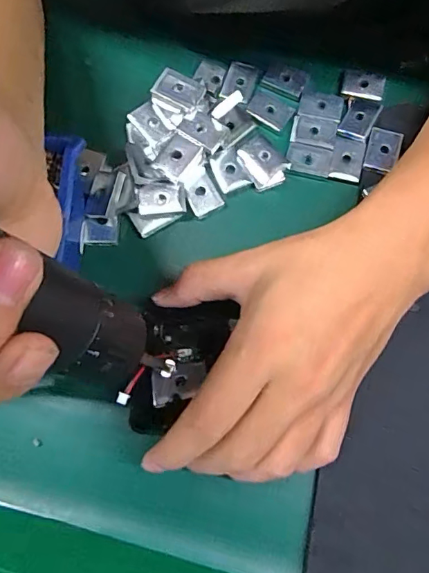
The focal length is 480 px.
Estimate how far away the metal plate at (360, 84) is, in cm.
31.6
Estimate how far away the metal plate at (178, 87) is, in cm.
29.3
